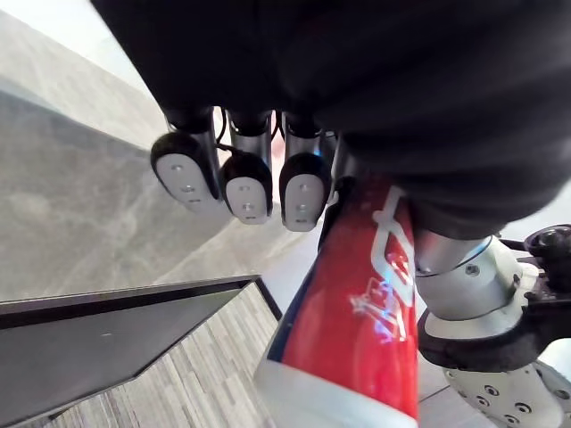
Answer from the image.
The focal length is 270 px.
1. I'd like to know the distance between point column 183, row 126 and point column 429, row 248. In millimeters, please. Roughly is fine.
98
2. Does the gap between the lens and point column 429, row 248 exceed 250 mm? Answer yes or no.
no
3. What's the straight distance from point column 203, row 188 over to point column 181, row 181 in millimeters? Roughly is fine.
8
